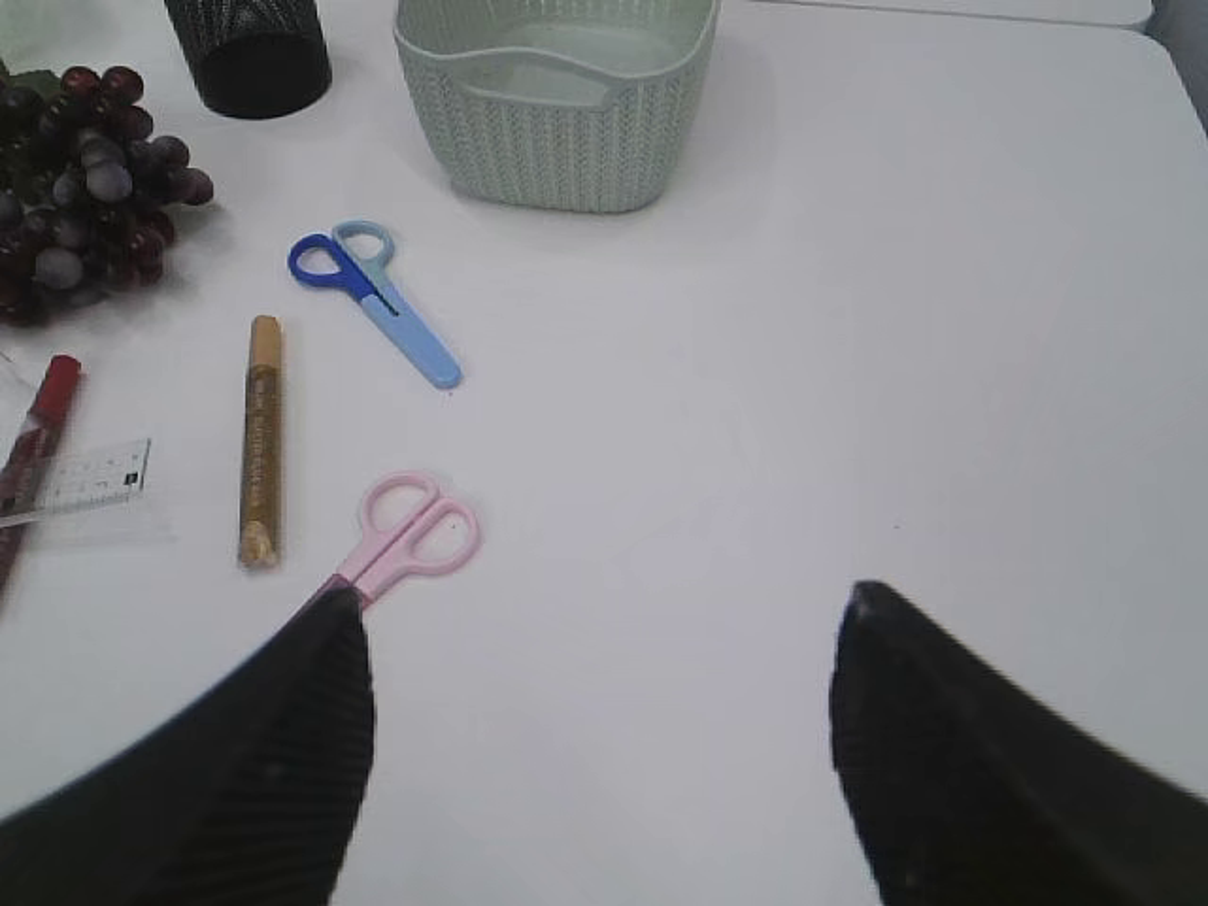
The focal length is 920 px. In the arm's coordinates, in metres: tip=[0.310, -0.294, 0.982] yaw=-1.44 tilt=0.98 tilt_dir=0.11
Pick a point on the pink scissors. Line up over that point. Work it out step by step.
Pink scissors: pixel (406, 535)
Where the gripper would land: (571, 848)
Gap right in the image ≈ -0.066 m
Gap up in the image ≈ 0.117 m
Image right, in the arm's axes = (cos(yaw), sin(yaw)) = (cos(-1.44), sin(-1.44)) = (0.130, -0.991)
Image up, in the arm's axes = (-sin(yaw), cos(yaw)) = (0.991, 0.130)
Move = gap right × image right + gap up × image up = -0.066 × (0.130, -0.991) + 0.117 × (0.991, 0.130) = (0.107, 0.081) m
Target = tip + move = (0.310, -0.294) + (0.107, 0.081) = (0.417, -0.213) m
Distance to move = √(0.107² + 0.081²) = 0.134 m
Lined up to begin with (within 0.02 m)? 0.134 ≥ 0.02, so no
